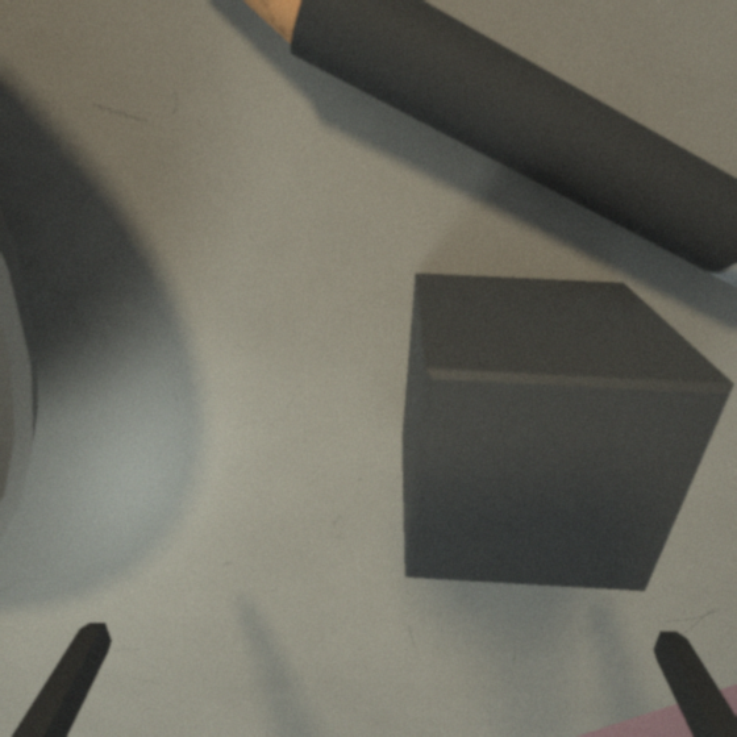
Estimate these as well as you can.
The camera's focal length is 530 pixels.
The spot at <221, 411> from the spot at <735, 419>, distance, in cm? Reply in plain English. It's about 12.4 cm.
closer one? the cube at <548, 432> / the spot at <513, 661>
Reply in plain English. The cube at <548, 432> is in front.
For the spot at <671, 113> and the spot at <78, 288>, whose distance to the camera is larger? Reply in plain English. The spot at <78, 288> is deeper.
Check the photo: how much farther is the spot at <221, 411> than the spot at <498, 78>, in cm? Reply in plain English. The spot at <221, 411> is farther by 5.1 cm.
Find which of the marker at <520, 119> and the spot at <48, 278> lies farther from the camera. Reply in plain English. The spot at <48, 278>.
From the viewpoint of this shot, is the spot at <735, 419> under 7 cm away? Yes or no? no
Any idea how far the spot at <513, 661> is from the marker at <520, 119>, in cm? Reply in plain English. It comes to 16.6 cm.
